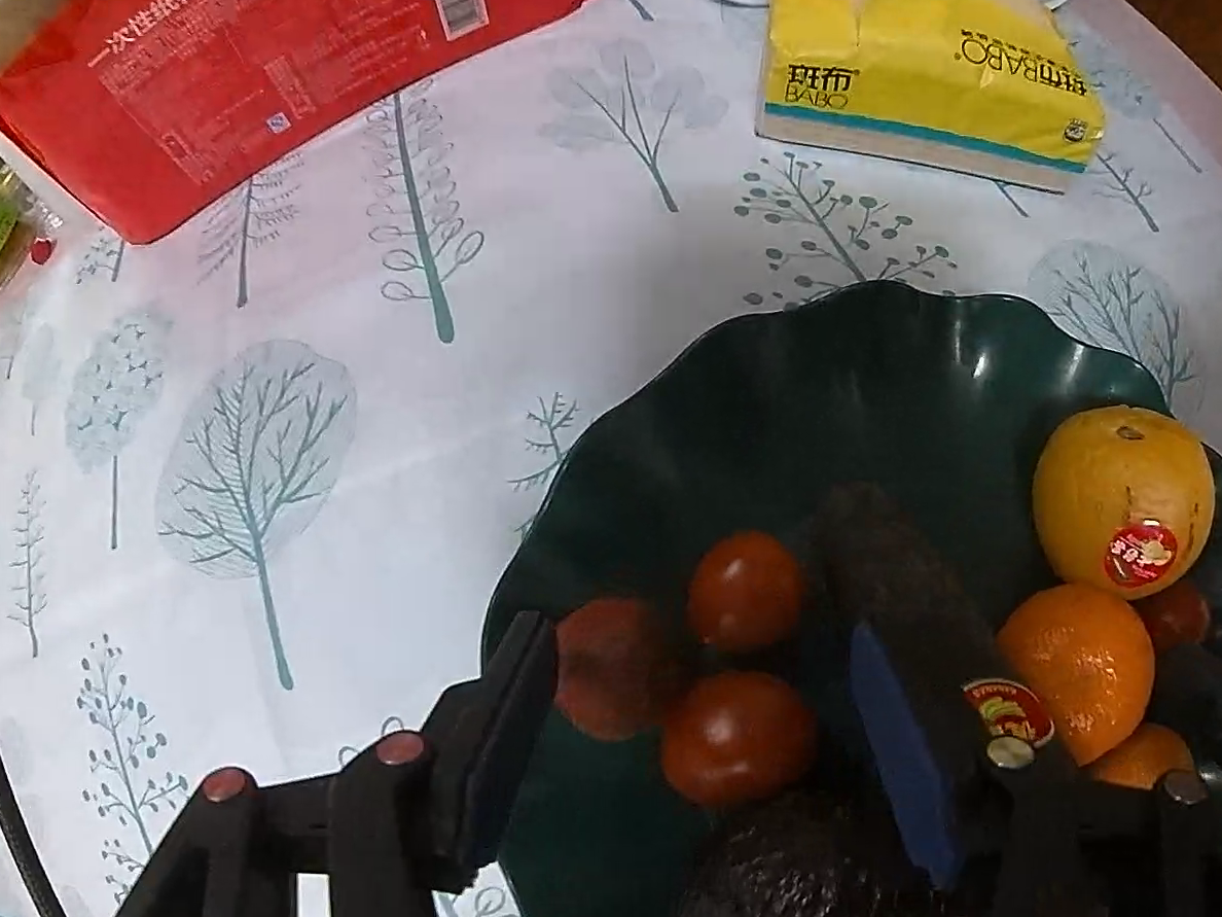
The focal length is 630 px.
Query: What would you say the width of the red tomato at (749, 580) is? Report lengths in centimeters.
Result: About 2.6 centimeters, judging by the image.
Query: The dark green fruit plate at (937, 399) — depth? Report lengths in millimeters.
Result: 173 millimeters, roughly.
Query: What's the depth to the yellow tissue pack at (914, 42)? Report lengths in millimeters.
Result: Looks like 172 millimeters.
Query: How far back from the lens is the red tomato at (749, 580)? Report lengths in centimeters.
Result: It's 14.2 centimeters away.
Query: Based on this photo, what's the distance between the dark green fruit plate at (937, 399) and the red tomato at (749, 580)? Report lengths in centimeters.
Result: Somewhere around 7.9 centimeters.
